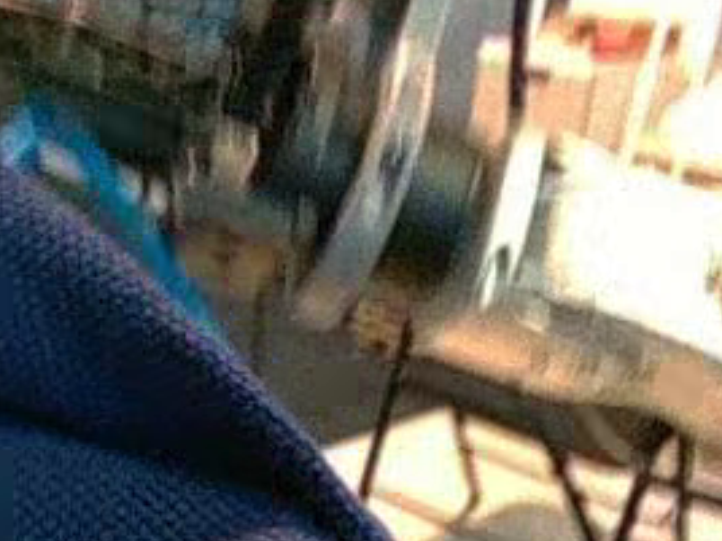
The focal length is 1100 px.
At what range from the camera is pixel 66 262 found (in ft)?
0.306

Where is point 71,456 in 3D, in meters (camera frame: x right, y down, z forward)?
(-0.023, 0.015, 0.084)

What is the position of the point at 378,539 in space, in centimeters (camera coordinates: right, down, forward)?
(0.1, 2.1, 8.4)

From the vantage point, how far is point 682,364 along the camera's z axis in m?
0.259

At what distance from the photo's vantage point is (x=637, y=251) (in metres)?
0.261

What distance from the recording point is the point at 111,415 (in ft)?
0.283

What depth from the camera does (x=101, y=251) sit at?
0.094 m

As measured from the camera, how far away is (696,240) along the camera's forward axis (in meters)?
0.263

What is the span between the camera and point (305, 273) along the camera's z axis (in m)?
0.258

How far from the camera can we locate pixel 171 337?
0.085 meters

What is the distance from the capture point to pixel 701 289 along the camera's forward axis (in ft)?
0.848

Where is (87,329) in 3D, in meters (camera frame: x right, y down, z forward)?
(-0.023, 0.005, 0.088)
